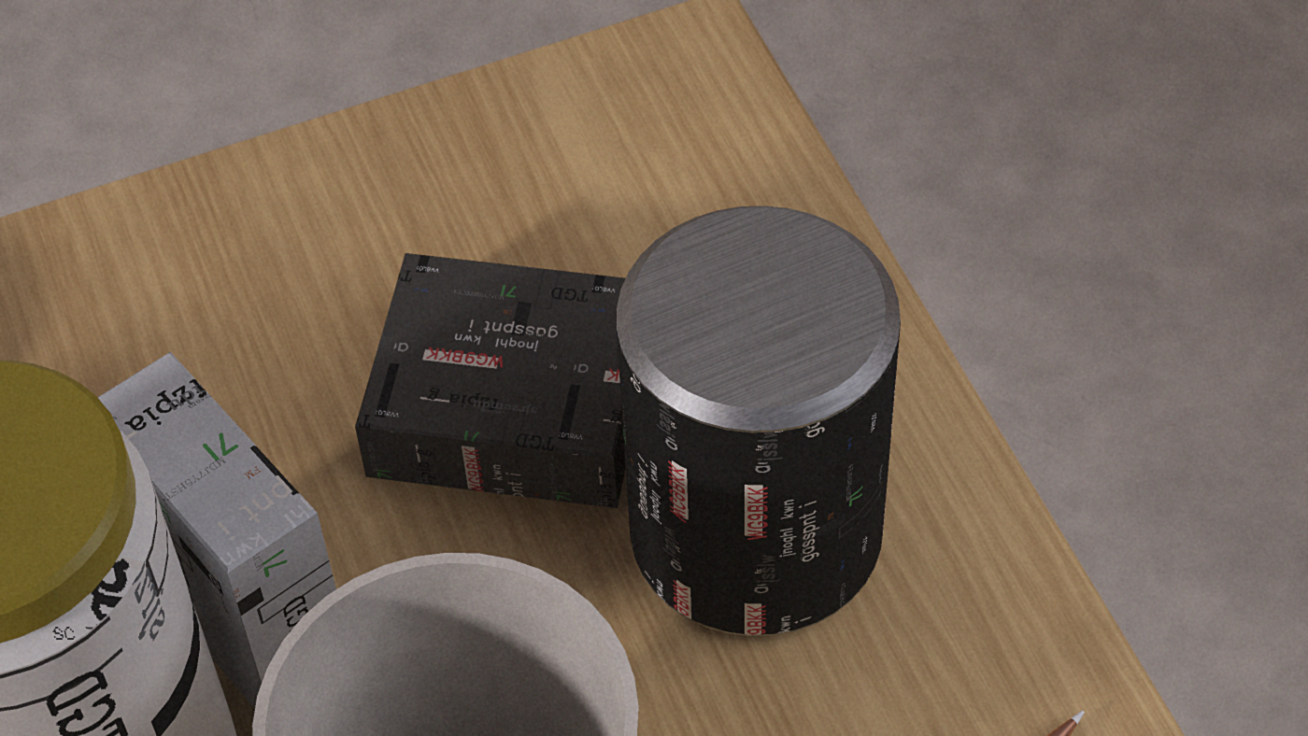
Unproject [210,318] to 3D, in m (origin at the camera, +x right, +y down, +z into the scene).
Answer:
(-0.140, -0.015, 0.794)

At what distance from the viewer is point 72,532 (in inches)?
22.48

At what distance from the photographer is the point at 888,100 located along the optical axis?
6.378ft

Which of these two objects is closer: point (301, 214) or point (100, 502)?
point (100, 502)

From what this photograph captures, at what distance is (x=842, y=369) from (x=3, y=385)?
0.21 meters

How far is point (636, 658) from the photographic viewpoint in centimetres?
71.7

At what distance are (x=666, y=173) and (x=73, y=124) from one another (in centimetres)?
122.3

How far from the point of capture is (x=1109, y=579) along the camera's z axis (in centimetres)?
168.2

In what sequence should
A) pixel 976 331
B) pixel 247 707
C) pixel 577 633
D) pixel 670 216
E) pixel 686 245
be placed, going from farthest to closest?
pixel 976 331
pixel 670 216
pixel 247 707
pixel 686 245
pixel 577 633

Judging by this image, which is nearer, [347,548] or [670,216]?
[347,548]

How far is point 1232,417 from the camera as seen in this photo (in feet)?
5.77

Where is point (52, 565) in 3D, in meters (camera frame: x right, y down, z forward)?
(-0.135, 0.044, 0.566)

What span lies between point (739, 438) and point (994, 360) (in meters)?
1.18

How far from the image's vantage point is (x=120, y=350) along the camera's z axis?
0.79m

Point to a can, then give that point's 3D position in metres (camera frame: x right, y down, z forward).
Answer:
(757, 416), at (0.026, 0.012, 0.633)

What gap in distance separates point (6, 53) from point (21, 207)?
16.5 cm

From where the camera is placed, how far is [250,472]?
65.1 centimetres

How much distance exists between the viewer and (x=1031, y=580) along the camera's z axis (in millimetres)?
729
